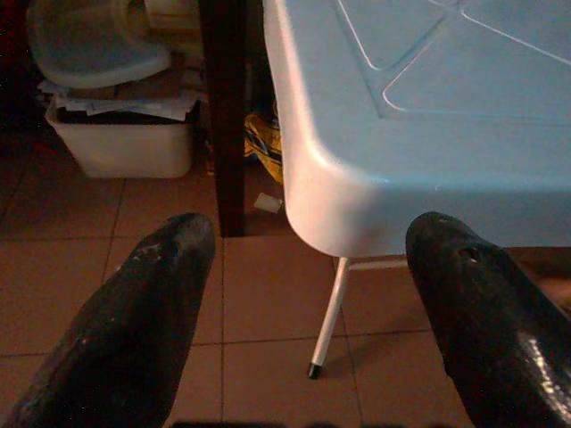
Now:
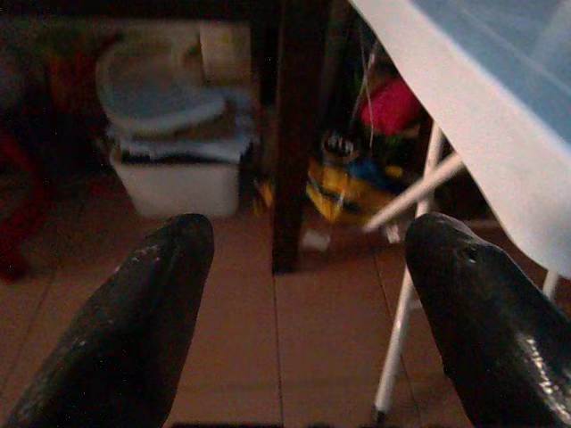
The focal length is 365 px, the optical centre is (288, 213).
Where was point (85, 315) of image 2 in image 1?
on the gripper
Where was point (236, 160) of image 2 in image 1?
[182, 121]
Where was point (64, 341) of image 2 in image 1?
on the gripper
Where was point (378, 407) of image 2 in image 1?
[315, 364]
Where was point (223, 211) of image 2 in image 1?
[172, 173]
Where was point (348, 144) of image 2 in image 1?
hidden
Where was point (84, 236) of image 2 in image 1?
[25, 198]
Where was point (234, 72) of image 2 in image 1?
[181, 24]
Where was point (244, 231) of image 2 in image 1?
[194, 193]
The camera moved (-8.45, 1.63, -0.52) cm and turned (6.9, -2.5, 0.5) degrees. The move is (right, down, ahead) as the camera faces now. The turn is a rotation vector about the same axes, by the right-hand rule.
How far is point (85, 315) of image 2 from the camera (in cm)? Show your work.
Same point in image 1: it moves with the camera, so can't triangulate
Depth by eye ≈ 6.0 cm
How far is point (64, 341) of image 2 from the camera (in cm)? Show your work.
Same point in image 1: it moves with the camera, so can't triangulate
Depth by eye ≈ 5.8 cm
